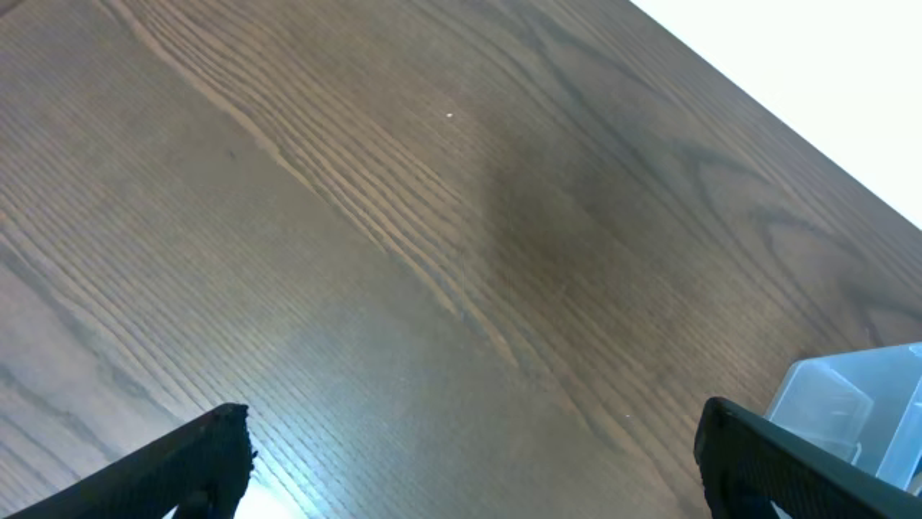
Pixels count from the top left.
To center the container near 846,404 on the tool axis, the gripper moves 324mm right and 210mm down.
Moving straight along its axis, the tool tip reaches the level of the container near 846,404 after 229mm.
